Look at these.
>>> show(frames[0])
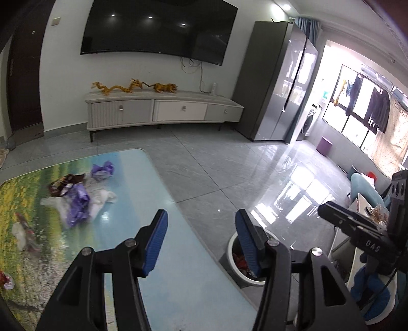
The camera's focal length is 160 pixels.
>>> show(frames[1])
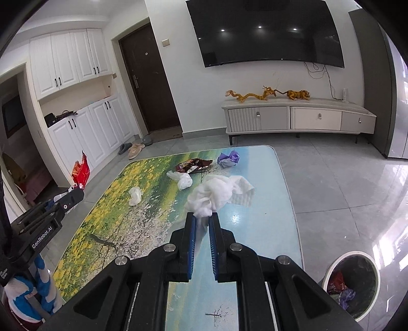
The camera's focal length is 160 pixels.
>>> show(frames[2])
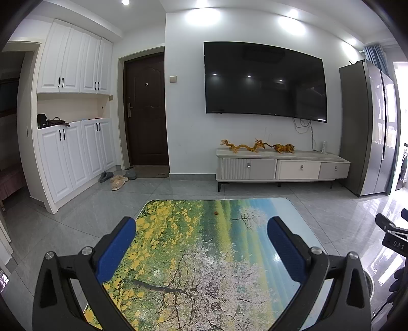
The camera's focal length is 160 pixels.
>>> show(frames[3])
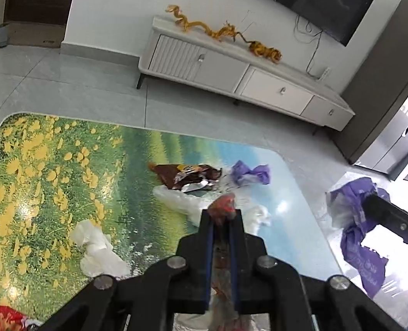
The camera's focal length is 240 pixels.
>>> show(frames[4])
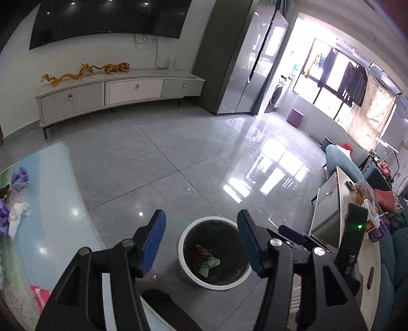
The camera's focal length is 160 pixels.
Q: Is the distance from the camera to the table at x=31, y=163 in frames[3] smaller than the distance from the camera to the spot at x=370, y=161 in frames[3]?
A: yep
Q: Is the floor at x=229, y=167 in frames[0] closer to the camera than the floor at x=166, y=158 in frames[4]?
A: nope
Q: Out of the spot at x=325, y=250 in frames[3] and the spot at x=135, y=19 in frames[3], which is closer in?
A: the spot at x=325, y=250 in frames[3]
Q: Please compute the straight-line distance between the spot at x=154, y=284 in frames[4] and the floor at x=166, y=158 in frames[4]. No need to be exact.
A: 0.81 metres
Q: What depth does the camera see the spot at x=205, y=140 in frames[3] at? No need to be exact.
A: 0.46 metres
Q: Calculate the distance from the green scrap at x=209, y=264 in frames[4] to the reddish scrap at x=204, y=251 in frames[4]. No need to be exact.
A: 0.06 metres
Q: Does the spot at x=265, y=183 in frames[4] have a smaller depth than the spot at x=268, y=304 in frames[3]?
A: nope
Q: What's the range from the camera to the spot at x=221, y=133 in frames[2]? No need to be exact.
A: 1.75 metres
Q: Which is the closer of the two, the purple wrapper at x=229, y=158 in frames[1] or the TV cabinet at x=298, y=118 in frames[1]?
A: the purple wrapper
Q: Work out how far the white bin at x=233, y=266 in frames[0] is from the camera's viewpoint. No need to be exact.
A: 0.44 metres
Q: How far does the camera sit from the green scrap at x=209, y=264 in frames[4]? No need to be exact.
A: 0.52 metres
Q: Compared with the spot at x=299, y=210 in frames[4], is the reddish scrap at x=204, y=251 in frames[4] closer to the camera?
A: yep
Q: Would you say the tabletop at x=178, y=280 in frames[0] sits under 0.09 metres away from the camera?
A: nope
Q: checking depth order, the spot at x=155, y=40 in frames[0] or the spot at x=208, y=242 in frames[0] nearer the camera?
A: the spot at x=208, y=242 in frames[0]
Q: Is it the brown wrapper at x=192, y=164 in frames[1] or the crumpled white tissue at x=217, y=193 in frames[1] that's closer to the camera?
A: the crumpled white tissue
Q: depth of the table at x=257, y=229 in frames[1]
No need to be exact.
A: 0.26 metres
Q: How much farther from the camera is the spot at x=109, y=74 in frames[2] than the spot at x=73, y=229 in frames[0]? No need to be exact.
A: 1.73 metres
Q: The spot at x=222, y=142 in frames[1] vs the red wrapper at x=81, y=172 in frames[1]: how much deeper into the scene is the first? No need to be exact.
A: 1.47 metres
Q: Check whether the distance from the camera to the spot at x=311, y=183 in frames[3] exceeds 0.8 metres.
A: yep
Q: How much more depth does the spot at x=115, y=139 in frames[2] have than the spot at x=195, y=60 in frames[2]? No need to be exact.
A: 0.84 metres
